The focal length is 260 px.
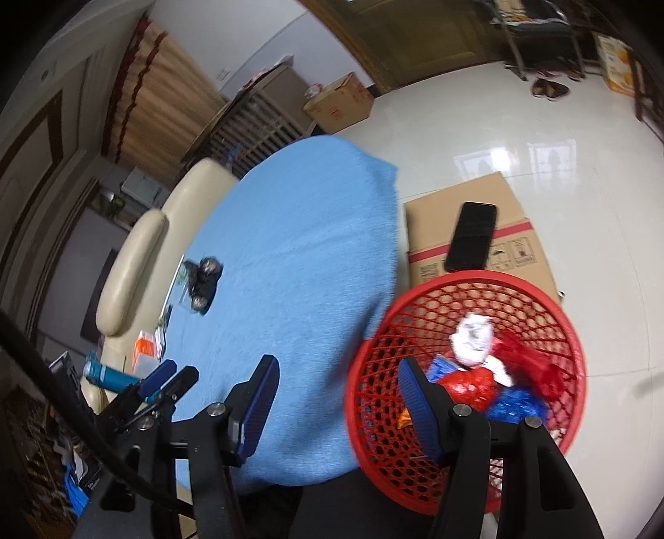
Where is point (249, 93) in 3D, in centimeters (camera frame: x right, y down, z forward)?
(-68.7, -157.9, 147.9)

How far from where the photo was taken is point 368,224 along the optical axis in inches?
11.35

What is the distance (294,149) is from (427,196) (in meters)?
0.37

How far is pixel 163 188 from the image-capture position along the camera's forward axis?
137.70 inches

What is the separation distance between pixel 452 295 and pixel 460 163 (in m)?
1.12

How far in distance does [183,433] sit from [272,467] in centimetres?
21.6

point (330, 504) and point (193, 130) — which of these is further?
point (193, 130)

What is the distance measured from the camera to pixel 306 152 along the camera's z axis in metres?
0.52

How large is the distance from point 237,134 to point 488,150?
2080mm

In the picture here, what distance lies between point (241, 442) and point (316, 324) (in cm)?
19.9

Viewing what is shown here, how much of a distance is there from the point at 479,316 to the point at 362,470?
0.22m

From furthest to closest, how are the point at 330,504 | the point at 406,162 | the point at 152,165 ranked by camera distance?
the point at 152,165 > the point at 406,162 > the point at 330,504

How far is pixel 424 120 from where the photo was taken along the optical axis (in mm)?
1353

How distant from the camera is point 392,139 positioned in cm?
145.7

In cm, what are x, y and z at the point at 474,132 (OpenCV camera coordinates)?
(76.5, -87.8, 104.6)

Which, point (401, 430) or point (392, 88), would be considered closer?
point (401, 430)

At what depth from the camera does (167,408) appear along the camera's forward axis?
0.556 feet

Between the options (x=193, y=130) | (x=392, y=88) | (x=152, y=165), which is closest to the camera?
(x=392, y=88)

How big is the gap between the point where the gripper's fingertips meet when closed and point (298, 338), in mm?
151

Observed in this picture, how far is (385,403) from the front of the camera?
11.11 inches

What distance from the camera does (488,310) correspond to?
0.840 feet

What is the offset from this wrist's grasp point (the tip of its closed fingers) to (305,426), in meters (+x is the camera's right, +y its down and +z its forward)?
(-0.032, 0.101, 0.106)

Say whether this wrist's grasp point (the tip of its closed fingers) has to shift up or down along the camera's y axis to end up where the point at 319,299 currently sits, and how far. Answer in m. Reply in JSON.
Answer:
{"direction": "up", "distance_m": 0.029}

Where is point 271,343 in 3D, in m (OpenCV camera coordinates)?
(-0.078, 0.062, 0.300)

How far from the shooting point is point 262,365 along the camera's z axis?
107 mm

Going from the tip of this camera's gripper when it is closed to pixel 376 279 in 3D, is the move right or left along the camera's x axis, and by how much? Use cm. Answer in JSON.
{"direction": "right", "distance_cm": 4.1}

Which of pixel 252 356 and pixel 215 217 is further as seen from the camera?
pixel 215 217
